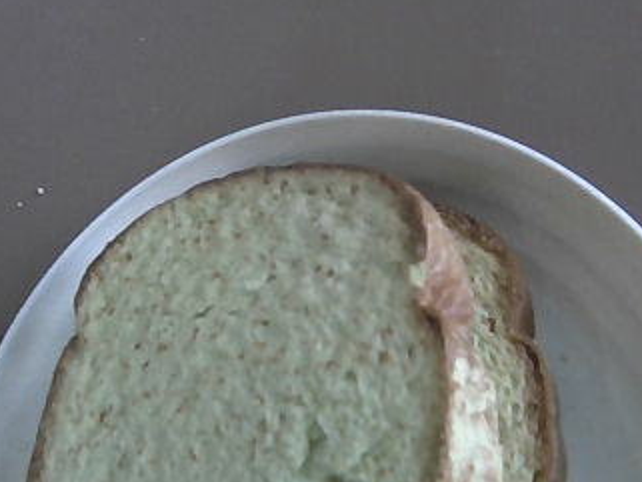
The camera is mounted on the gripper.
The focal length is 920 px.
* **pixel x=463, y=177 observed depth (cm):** 23.1
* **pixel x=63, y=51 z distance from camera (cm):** 32.5
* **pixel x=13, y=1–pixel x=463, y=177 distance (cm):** 20.1
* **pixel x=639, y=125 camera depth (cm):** 23.9
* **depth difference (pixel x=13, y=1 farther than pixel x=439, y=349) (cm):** 17.6
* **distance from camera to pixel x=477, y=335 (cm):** 21.6
